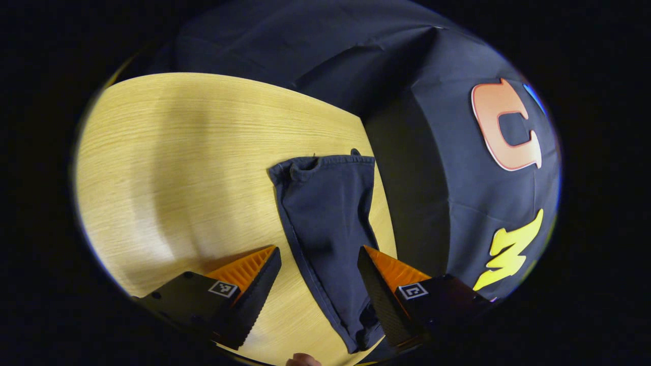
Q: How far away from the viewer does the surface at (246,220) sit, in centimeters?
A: 12.3 cm
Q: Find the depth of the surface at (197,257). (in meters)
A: 0.079 m
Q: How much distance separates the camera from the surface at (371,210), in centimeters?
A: 34.0 cm
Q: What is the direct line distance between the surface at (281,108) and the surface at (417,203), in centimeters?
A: 38.9 cm
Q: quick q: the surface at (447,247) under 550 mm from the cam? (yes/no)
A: yes
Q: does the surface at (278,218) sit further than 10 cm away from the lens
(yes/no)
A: yes
